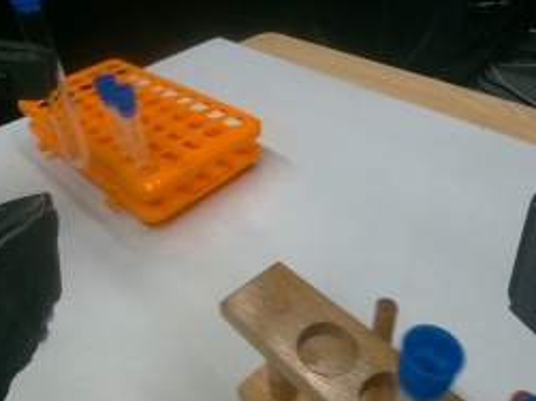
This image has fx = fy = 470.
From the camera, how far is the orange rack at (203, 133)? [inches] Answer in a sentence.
Looking through the camera, the orange rack at (203, 133) is about 15.0 inches away.
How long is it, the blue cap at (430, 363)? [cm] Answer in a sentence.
The real-world length of the blue cap at (430, 363) comes to approximately 2.1 centimeters.
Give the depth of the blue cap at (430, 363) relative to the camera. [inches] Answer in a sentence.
The range from the camera to the blue cap at (430, 363) is 4.9 inches.
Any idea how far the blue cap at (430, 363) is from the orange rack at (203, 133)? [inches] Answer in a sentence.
A straight line from the blue cap at (430, 363) to the orange rack at (203, 133) would be 11.2 inches long.
